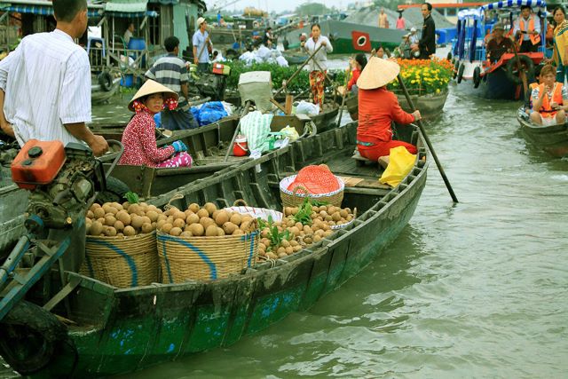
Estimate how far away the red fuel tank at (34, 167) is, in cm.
370.1
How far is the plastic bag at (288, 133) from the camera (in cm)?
882.8
